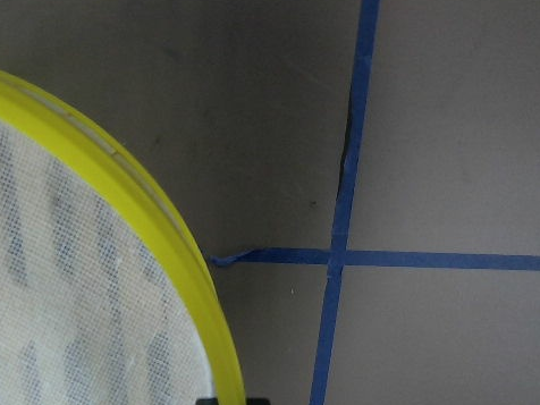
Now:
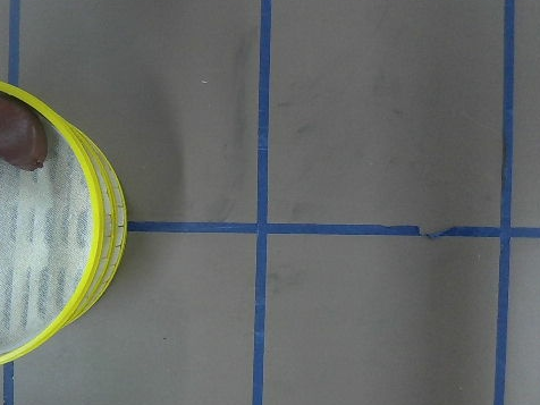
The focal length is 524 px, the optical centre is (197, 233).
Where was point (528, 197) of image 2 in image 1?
[379, 204]
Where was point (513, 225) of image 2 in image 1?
[350, 246]
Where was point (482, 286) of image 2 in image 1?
[296, 333]
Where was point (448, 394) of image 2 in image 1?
out of view
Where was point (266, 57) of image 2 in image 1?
out of view
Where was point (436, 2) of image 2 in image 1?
out of view
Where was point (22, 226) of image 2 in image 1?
out of view
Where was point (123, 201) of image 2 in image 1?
out of view
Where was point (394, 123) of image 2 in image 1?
[163, 73]
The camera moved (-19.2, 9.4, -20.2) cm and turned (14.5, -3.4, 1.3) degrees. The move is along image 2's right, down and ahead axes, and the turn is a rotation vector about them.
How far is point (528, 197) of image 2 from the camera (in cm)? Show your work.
Match in image 1: (379, 204)
Lens distortion: small
Without the rotation = (379, 204) rotated by (-14.5, 3.4, -1.3) degrees = (419, 334)
Shift in y = 334 - 197 = 137 px
Pixels from centre = 334 - 233 = 101 px
Depth = (focal length × move down - pixels from centre × move ahead) / shift = (524 × 9.4 - 101 × (-20.2)) / 137 = (4925.6 - (-2040.2)) / 137 = 6965.8 / 137 = 50.8 cm
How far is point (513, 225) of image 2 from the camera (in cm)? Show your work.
Match in image 1: (350, 246)
Lens distortion: small
Without the rotation = (350, 246) rotated by (-14.5, 3.4, -1.3) degrees = (393, 380)
Shift in y = 380 - 225 = 155 px
Pixels from centre = 380 - 233 = 147 px
Depth = (focal length × move down - pixels from centre × move ahead) / shift = (524 × 9.4 - 147 × (-20.2)) / 155 = (4925.6 - (-2969.4)) / 155 = 7895 / 155 = 50.9 cm
